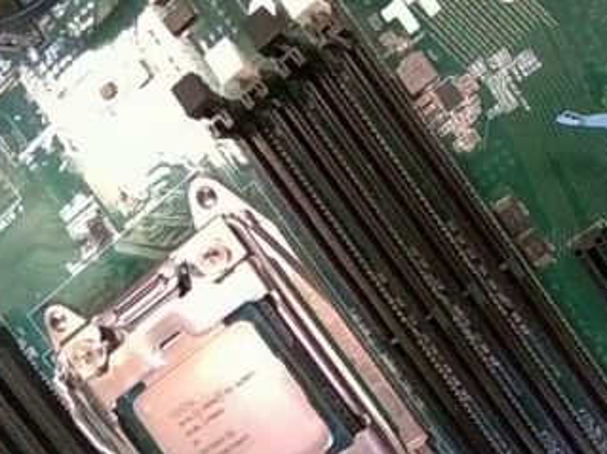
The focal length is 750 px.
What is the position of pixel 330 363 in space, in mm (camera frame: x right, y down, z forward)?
(6, 33, 177)

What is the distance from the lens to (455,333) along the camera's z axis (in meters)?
0.166

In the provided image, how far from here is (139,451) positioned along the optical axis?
19.7cm

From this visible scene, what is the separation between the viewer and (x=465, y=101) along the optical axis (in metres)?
0.164

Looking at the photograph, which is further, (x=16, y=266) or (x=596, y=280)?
(x=16, y=266)

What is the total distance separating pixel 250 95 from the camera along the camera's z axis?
16.5 centimetres

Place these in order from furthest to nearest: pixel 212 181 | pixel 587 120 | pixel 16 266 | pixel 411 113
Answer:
pixel 16 266
pixel 212 181
pixel 411 113
pixel 587 120

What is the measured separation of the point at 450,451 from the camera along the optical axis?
17.4cm

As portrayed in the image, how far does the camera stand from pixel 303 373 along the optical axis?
0.588 ft

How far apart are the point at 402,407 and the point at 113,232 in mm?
85

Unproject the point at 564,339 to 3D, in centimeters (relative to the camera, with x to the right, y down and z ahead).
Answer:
(5.8, 2.4, 15.9)

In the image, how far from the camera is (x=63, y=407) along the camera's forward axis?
0.210 m

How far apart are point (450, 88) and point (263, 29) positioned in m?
0.041

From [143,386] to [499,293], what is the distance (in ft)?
0.304

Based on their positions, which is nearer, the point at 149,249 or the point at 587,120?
the point at 587,120

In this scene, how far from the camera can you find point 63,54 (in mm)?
195

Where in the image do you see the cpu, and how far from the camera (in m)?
[233,422], 0.184 m

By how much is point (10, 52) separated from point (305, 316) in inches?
3.86
